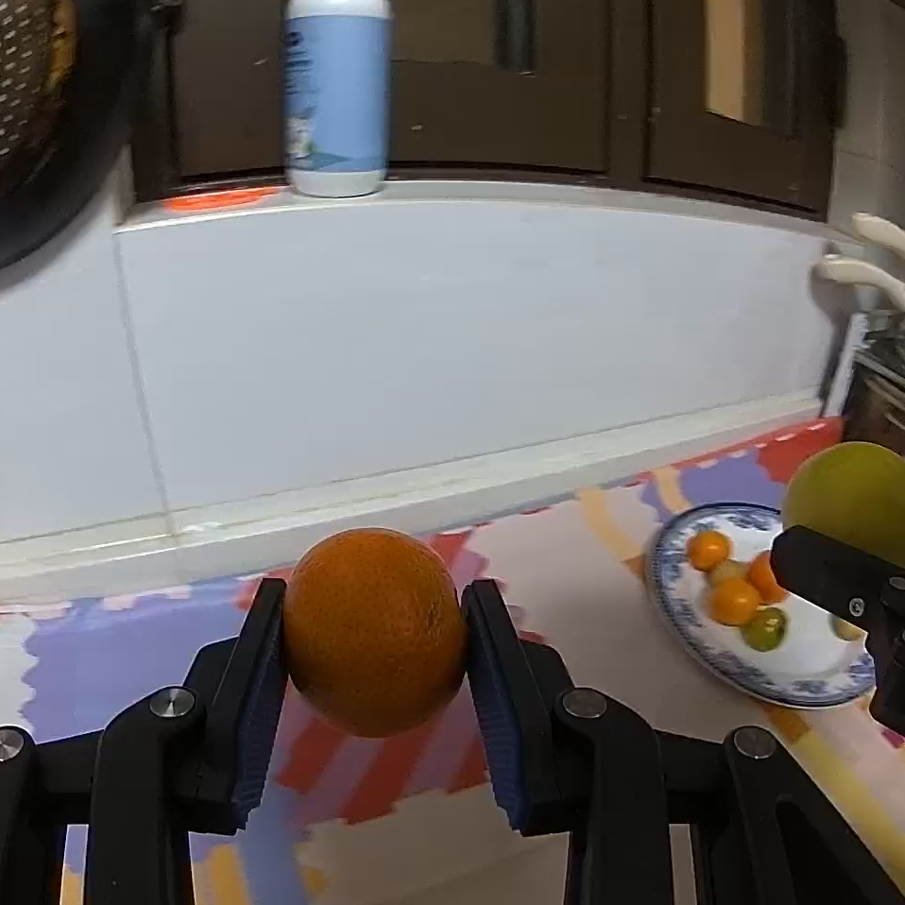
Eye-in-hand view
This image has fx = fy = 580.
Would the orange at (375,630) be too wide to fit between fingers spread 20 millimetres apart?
yes
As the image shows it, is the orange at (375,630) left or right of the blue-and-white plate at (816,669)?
left
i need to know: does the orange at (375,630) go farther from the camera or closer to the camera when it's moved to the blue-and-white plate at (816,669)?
farther
